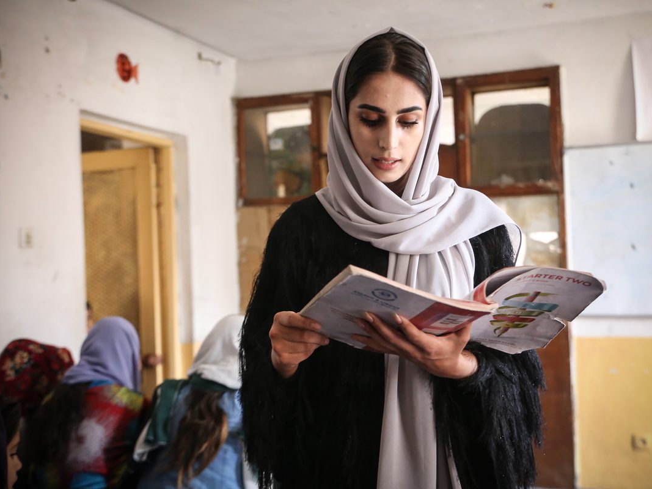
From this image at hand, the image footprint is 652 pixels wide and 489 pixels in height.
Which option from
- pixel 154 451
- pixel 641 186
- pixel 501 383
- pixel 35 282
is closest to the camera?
pixel 501 383

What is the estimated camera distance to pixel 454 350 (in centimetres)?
92

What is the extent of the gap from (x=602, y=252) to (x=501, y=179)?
2.29 ft

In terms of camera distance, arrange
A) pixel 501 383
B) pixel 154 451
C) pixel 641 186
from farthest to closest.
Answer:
pixel 641 186 > pixel 154 451 > pixel 501 383

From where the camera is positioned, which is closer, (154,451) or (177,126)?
(154,451)

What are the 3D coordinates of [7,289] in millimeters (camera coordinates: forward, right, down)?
(2546, -1259, 177)

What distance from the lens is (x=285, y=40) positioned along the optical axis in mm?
3912

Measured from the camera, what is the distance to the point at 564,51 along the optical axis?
12.1ft

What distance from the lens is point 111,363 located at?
8.19ft

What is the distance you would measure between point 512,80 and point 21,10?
2584 mm

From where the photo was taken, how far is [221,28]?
12.1 feet

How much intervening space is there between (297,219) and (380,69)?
30 cm

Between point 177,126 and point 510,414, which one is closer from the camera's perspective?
point 510,414

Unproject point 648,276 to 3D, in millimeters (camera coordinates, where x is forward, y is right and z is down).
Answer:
(3595, 1797, 179)

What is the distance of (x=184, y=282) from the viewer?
3897 millimetres

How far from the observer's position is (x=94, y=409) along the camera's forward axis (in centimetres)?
221

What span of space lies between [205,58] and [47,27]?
4.33 ft

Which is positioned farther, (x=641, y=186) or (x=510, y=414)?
(x=641, y=186)

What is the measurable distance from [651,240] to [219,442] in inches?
107

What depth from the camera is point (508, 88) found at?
150 inches

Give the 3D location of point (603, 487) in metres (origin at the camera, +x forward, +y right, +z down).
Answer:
(3.64, 1.57, 1.37)

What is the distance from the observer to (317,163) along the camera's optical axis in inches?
163

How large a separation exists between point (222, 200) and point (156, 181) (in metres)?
0.49
